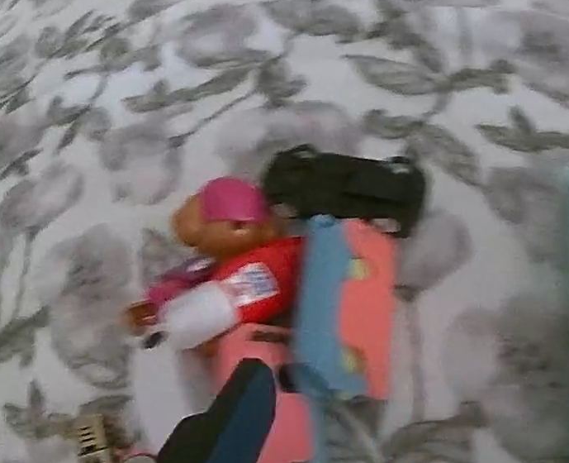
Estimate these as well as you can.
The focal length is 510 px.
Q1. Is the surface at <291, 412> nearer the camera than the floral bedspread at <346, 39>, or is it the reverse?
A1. the surface at <291, 412>

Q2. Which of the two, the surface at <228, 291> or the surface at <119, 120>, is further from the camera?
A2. the surface at <119, 120>

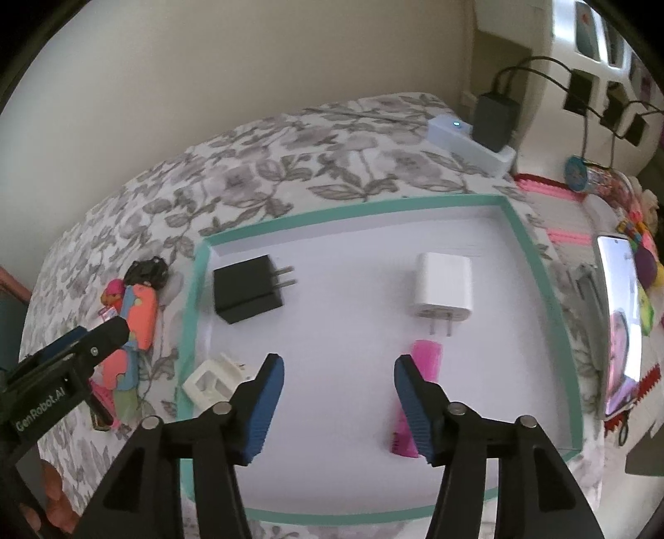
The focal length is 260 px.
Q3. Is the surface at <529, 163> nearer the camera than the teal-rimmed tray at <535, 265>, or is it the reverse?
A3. the teal-rimmed tray at <535, 265>

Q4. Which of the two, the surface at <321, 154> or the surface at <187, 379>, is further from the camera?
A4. the surface at <321, 154>

